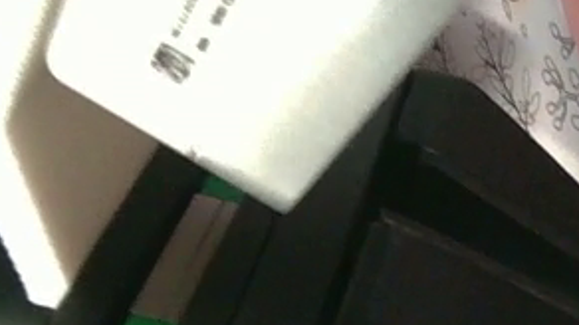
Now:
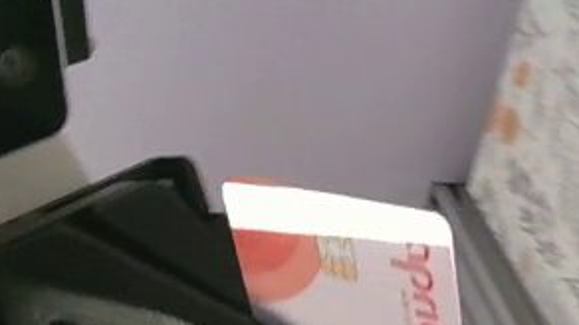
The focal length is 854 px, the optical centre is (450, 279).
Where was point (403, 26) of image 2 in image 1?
hidden
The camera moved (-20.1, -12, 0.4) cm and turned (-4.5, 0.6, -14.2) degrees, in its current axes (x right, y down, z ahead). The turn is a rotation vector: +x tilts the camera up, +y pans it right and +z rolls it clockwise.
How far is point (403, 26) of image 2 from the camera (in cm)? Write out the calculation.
In image 1: hidden, so can't triangulate
Estimated depth ~ 64.0 cm
